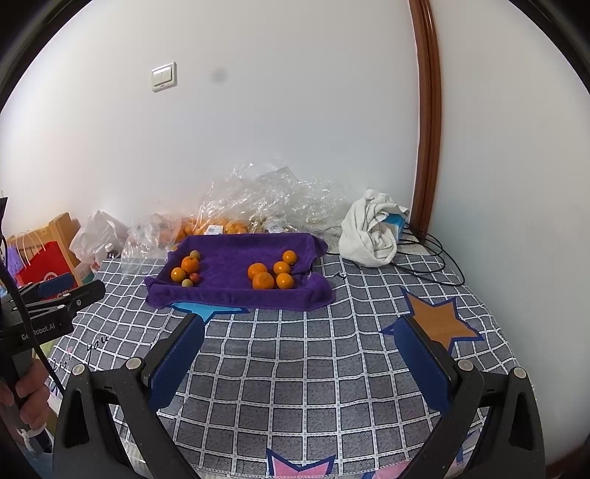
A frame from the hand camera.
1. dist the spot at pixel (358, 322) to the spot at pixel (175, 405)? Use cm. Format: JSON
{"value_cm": 32.5}
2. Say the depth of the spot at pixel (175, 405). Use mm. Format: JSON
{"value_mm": 235}
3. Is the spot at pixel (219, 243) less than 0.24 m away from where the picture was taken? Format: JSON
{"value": false}
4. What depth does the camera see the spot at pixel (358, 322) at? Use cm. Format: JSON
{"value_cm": 37.0}
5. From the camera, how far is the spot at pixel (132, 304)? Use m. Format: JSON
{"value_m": 0.397}
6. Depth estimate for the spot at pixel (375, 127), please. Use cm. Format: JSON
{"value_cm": 56.0}
